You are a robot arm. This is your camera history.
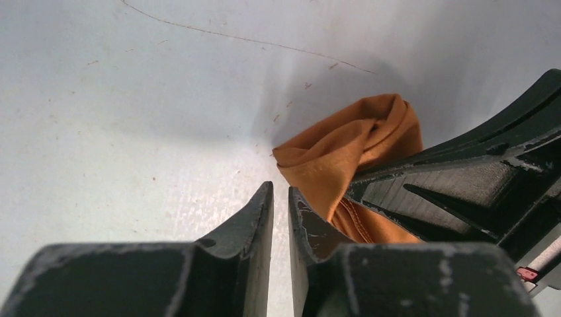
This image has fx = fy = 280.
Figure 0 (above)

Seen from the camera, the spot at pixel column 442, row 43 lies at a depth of 18.2 centimeters.
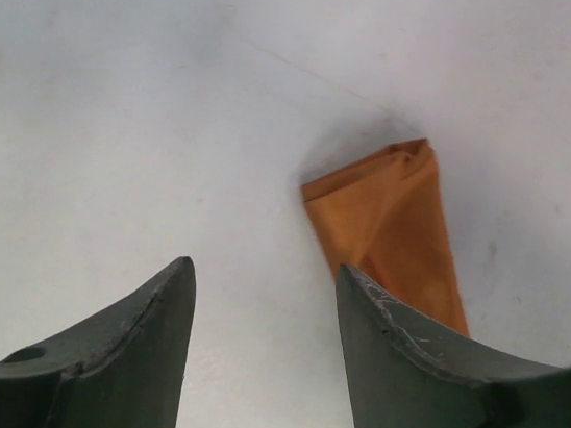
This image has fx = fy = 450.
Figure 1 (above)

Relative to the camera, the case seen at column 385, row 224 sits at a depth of 27.5 centimeters.
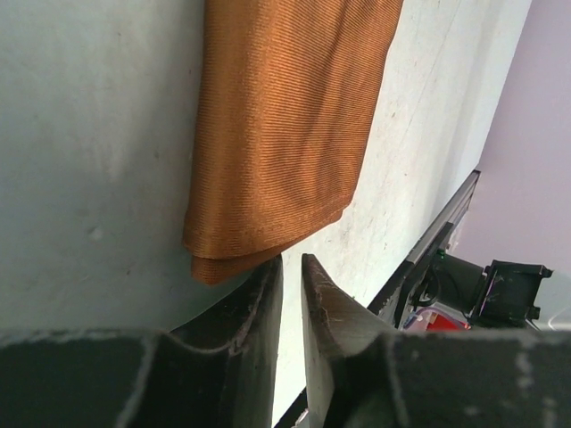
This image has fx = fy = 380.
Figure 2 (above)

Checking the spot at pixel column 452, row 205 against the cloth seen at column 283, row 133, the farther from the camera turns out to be the spot at pixel column 452, row 205.
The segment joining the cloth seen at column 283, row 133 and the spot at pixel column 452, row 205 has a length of 51.3 centimeters.
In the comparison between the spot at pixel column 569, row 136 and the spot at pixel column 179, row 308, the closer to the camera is the spot at pixel column 179, row 308.
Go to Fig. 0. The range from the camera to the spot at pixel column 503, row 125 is 13.7 centimeters.
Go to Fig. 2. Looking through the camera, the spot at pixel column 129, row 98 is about 7.7 centimeters away.
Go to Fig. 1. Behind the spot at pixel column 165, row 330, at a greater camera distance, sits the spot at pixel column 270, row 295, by 15.6 centimeters.
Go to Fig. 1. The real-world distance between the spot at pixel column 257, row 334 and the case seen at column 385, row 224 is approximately 10.2 centimeters.
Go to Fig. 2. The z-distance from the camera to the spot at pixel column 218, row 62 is 8.3 centimeters.
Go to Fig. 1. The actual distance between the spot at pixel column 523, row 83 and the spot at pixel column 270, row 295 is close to 22.9 centimeters.
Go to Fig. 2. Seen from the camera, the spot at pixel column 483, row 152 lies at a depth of 70.0 centimeters.
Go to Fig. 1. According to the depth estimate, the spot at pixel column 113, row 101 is 20.9 centimeters from the camera.
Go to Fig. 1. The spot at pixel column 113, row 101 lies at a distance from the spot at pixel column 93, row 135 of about 1.9 centimeters.
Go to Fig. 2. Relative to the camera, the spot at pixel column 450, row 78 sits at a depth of 30.4 centimeters.
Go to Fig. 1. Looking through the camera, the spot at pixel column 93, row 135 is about 20.8 centimeters away.
